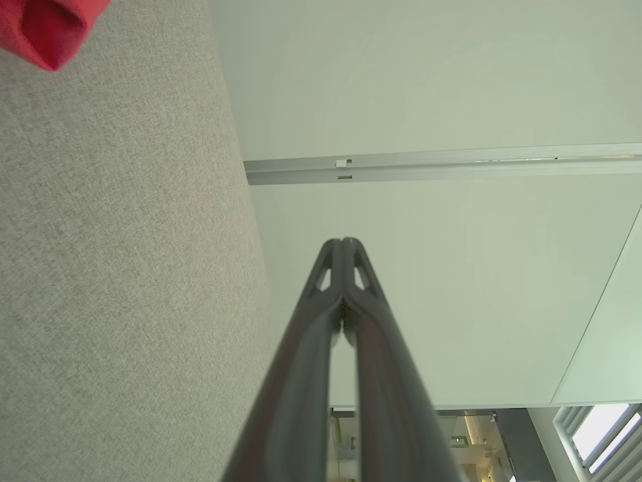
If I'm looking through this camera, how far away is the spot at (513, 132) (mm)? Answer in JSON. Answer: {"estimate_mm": 675}
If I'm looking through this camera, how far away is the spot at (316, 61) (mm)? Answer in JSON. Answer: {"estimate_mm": 638}
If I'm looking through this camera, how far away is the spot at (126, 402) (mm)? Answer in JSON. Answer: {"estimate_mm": 204}
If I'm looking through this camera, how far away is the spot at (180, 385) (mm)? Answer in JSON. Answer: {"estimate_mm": 260}
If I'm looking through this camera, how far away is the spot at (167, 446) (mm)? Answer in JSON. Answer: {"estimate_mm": 244}
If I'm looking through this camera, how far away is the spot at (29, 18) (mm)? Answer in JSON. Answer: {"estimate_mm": 104}
